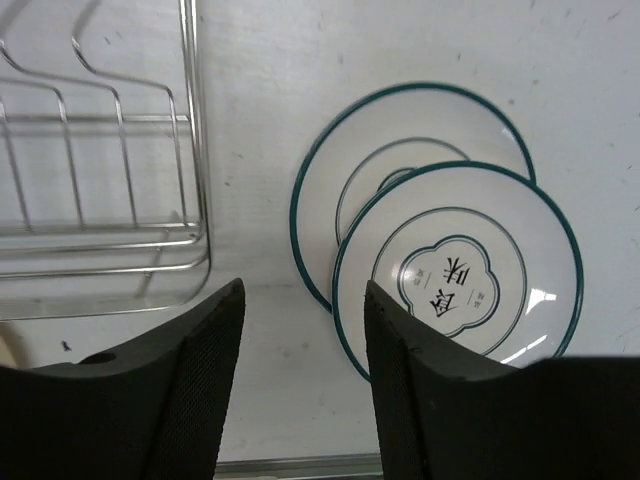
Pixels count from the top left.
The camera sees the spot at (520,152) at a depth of 29.1cm.
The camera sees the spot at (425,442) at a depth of 6.7cm.
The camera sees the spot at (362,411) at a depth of 32.9cm.
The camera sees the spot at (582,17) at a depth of 27.2cm.
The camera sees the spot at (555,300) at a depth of 33.1cm.
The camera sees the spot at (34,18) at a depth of 22.3cm.
